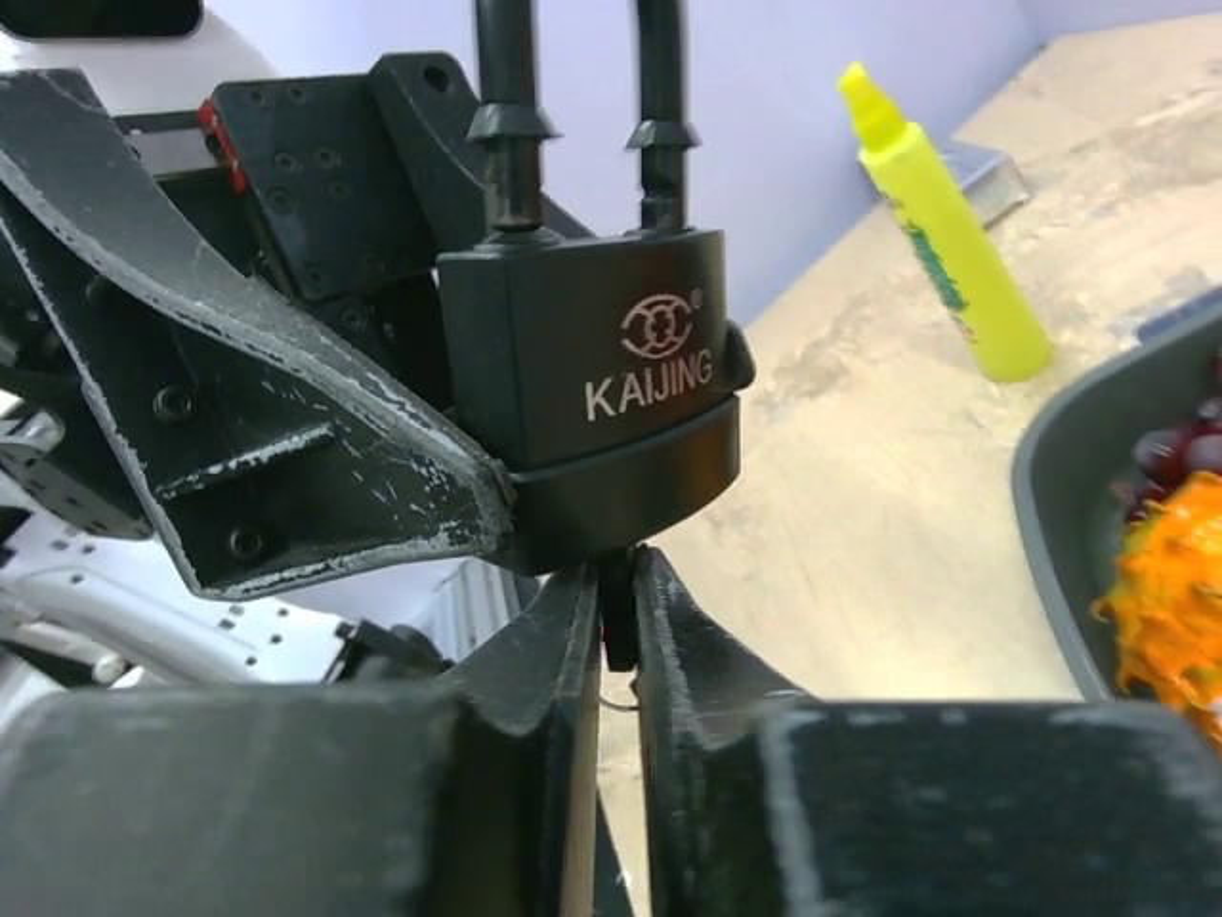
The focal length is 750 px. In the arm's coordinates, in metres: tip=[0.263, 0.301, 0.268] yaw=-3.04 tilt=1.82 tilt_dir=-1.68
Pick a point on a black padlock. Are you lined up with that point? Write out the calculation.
Black padlock: pixel (600, 363)
Going straight down, the gripper lands: below the image
Error right in the image ≈ 0.029 m
Error up in the image ≈ -0.018 m, after correcting for the viewing angle (in raw pixels, the point is above the landing spot)
Image right, in the arm's axes = (cos(yaw), sin(yaw)) = (cos(-3.04), sin(-3.04)) = (-0.995, -0.101)
Image up, in the arm's axes = (-sin(yaw), cos(yaw)) = (0.101, -0.995)
Move = error right * image right + error up * image up = 0.029 * (-0.995, -0.101) + (-0.018) * (0.101, -0.995) = (-0.031, 0.015) m
Target = tip + move = (0.263, 0.301) + (-0.031, 0.015) = (0.232, 0.316) m
Distance to move = sqrt((-0.031)^2 + 0.015^2) = 0.034 m
Lined up (within 0.02 m)? 0.034 >= 0.02, so no
